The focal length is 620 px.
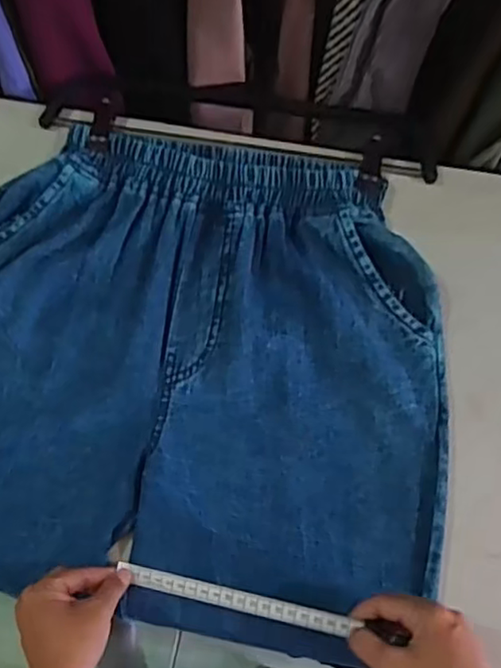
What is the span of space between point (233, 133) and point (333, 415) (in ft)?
1.036

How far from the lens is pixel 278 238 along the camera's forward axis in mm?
579

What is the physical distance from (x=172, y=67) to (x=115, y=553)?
44.8 centimetres

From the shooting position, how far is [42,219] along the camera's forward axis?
1.891 feet

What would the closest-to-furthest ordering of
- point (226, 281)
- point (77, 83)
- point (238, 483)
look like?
1. point (238, 483)
2. point (226, 281)
3. point (77, 83)

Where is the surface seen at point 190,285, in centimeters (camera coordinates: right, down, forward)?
(-5.6, -3.7, 56.5)

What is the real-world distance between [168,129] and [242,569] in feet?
1.430

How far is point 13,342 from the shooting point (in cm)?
54.0

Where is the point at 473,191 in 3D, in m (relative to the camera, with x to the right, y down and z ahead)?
(0.195, -0.116, 0.629)

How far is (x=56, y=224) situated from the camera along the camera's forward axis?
1.901 ft

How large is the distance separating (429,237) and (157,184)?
9.90 inches

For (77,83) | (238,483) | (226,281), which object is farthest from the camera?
(77,83)

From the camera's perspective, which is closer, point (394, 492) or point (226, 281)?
point (394, 492)

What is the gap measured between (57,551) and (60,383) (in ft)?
0.482

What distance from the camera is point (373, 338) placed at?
1.820 feet

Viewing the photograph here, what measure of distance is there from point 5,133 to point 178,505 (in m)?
0.395

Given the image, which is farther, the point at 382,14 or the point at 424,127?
the point at 424,127

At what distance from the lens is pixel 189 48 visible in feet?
1.989

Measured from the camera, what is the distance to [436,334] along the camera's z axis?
0.561 metres

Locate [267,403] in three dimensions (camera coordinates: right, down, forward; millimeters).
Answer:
(13, 64, 536)

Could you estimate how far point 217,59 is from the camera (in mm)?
604

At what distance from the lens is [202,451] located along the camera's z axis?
0.513 meters
